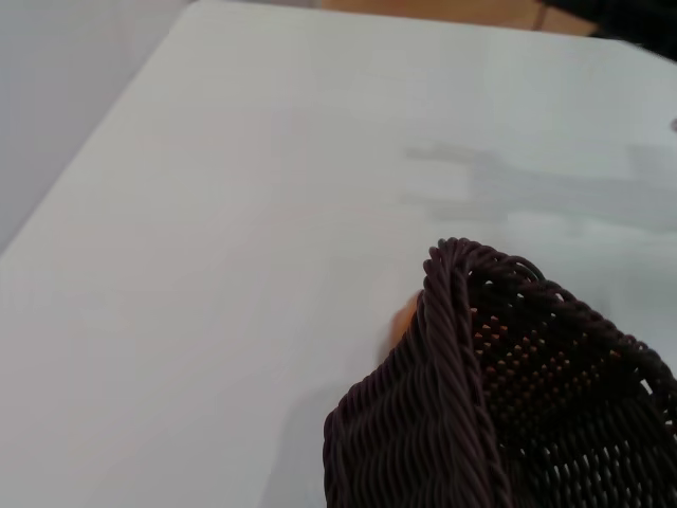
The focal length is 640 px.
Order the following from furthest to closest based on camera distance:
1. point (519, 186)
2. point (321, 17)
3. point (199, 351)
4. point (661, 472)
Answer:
point (321, 17) > point (519, 186) > point (199, 351) > point (661, 472)

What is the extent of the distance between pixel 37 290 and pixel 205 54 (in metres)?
0.37

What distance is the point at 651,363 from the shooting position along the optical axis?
347mm

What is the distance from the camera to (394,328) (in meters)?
0.47

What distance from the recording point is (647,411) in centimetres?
35.7

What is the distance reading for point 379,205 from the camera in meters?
0.56

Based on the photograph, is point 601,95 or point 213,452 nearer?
point 213,452

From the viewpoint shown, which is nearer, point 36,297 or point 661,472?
point 661,472

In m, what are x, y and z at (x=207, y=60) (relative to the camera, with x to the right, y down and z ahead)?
(-0.138, -0.220, 0.726)

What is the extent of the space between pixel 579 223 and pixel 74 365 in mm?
418

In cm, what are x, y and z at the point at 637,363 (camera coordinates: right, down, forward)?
(16.5, 5.8, 35.1)

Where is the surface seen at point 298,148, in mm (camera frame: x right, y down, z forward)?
(-31, -104, 618)

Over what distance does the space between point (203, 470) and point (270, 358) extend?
0.291 feet

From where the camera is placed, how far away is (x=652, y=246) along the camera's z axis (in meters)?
0.54

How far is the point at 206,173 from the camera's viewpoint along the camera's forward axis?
0.59 m

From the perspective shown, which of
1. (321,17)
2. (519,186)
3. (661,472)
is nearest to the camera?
(661,472)

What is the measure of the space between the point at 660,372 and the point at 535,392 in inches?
2.68

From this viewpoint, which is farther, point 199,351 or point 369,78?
point 369,78

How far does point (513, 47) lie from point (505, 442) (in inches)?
20.66

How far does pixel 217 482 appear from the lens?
38.6cm

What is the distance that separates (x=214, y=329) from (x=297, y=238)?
11.1cm

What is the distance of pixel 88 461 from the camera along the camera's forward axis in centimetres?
39.3

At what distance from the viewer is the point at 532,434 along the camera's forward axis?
0.39 metres
